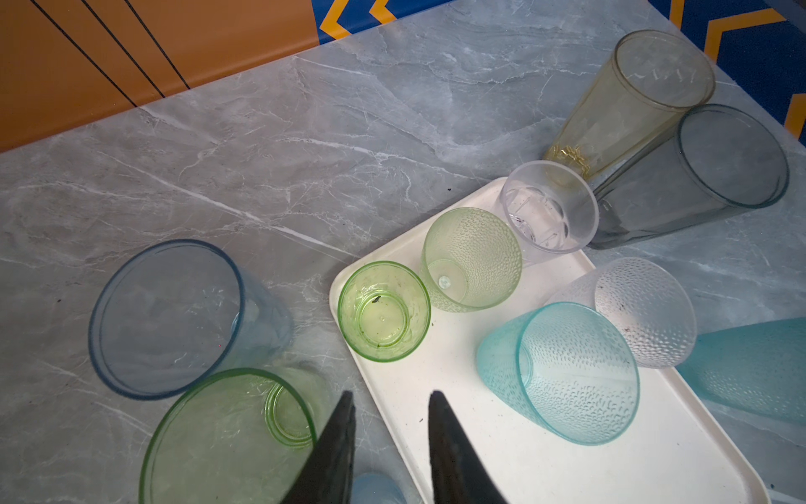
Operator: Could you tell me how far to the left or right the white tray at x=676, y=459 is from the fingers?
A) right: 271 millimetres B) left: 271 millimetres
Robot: A)
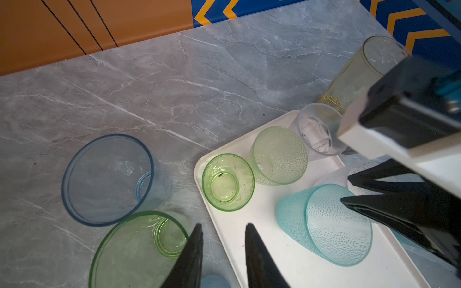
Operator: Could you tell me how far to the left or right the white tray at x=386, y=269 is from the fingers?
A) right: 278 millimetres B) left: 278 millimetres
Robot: A)
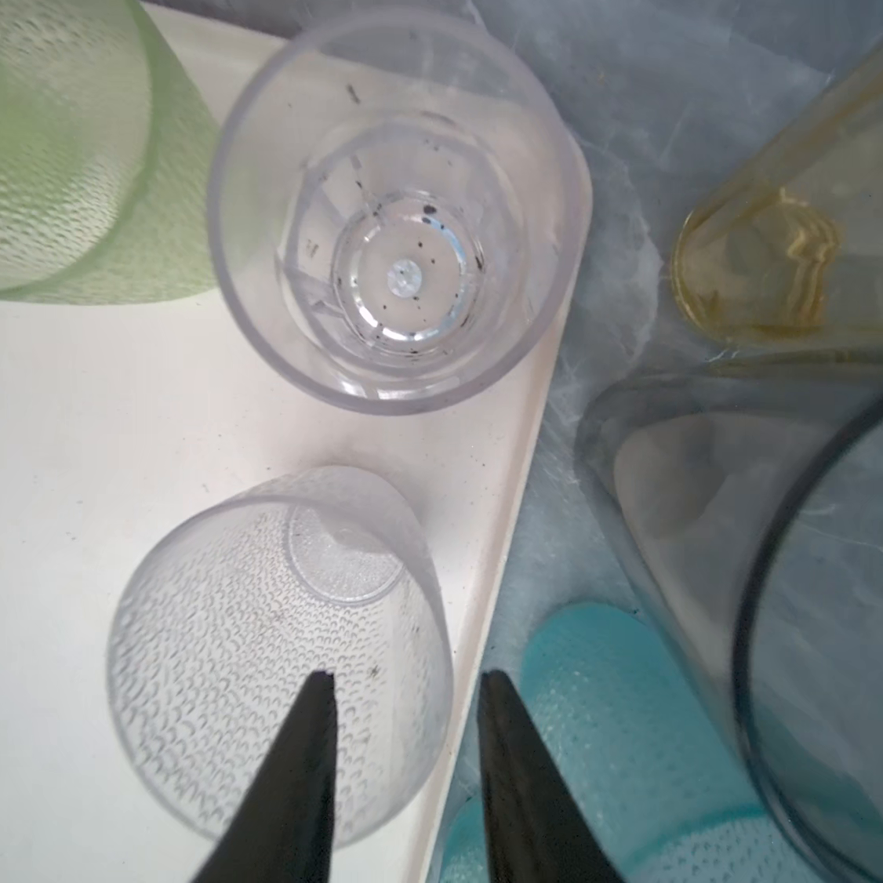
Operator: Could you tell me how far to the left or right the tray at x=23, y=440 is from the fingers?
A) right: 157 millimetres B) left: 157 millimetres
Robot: B)
